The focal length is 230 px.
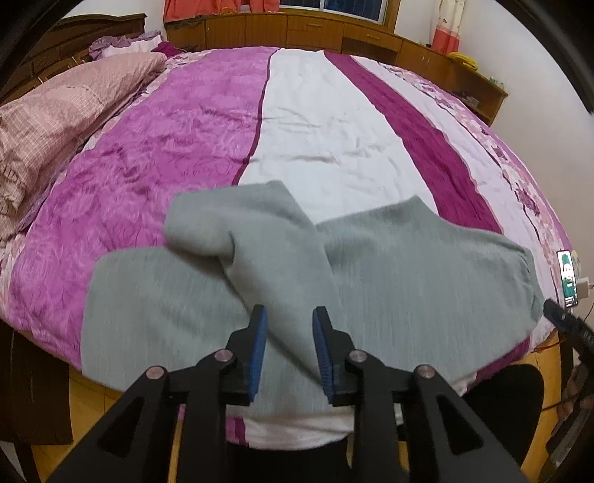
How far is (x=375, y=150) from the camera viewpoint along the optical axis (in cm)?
34.8

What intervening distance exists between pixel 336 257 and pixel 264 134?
0.27 m

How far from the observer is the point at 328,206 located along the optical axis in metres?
0.26

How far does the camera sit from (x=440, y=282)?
0.22m

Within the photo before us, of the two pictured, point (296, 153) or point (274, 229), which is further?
point (296, 153)

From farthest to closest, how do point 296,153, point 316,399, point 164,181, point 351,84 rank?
point 351,84 → point 296,153 → point 164,181 → point 316,399

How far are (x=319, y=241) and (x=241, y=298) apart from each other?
0.09 meters

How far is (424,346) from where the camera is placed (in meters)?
0.18

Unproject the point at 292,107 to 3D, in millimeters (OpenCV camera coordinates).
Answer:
(12, -315, 418)

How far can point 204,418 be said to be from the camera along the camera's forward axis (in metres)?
0.05

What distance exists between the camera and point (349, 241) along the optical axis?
0.759 feet

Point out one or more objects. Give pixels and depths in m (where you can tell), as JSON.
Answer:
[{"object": "folded pink quilt", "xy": [62, 111]}, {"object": "bed cover", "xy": [327, 123], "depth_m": 0.386}]

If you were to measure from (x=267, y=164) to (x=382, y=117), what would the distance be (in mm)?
346

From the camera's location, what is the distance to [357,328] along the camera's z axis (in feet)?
0.62

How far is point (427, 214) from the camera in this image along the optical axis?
0.804ft

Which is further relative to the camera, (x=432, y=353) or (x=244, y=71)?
(x=244, y=71)

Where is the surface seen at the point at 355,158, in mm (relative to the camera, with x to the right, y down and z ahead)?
(109, -152, 329)

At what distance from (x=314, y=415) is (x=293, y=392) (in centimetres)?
2.9
